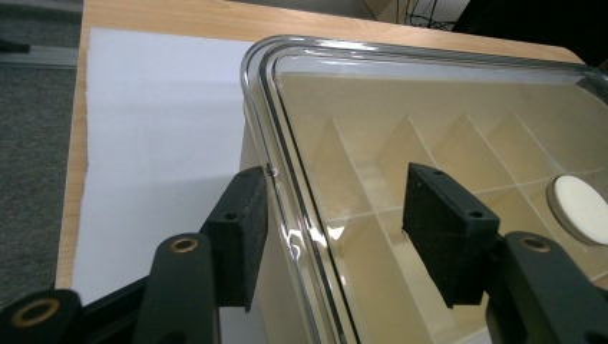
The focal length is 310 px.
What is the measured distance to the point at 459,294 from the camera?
0.074 m

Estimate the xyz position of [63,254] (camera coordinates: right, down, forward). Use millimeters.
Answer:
(-127, 43, 162)

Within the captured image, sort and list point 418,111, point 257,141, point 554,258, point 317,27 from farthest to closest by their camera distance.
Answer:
point 317,27 > point 418,111 > point 257,141 > point 554,258

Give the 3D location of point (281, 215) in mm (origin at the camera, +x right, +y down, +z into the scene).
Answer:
(-6, 12, 88)

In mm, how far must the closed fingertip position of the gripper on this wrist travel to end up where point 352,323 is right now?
48

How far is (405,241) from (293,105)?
11.6cm

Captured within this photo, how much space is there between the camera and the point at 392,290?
0.143 metres

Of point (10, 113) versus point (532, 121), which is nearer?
point (532, 121)

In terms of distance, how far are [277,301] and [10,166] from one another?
38.48 inches

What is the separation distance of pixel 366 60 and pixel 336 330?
0.137 metres

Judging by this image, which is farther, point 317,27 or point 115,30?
point 317,27

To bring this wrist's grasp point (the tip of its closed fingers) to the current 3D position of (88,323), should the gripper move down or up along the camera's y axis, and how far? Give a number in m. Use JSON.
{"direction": "down", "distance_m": 0.020}

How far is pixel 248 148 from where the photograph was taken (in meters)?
0.140

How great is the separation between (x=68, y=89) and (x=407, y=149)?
109.6 cm

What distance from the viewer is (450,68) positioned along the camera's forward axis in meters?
0.191

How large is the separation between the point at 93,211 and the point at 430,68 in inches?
8.10

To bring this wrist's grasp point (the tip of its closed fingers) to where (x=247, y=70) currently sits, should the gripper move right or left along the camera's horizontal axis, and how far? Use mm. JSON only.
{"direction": "left", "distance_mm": 32}

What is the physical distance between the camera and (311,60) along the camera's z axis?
0.490ft

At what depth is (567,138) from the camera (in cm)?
25.5

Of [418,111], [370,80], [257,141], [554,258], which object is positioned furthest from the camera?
[418,111]

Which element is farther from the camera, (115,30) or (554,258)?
(115,30)

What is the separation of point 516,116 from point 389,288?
198 mm

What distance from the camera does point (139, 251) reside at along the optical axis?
0.159 meters

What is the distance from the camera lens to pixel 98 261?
15.1 centimetres

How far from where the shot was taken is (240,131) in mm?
224

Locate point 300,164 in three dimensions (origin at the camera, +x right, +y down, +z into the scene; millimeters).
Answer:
(-1, -3, 97)

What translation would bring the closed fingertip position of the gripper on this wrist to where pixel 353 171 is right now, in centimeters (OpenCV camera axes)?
(1.6, -0.8, 5.1)
